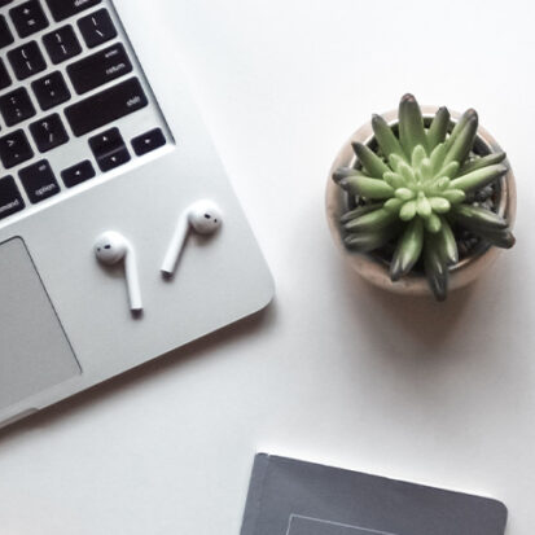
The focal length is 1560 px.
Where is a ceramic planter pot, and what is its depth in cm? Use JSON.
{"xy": [378, 264], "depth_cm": 73.8}
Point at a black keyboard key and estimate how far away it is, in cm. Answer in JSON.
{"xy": [106, 106], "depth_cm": 76.8}
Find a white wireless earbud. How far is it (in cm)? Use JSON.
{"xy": [117, 254], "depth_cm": 77.2}
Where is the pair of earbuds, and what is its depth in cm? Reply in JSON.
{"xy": [126, 254], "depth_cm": 77.6}
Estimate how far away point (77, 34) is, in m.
0.771
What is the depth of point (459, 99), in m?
0.795
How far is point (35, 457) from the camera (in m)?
0.802
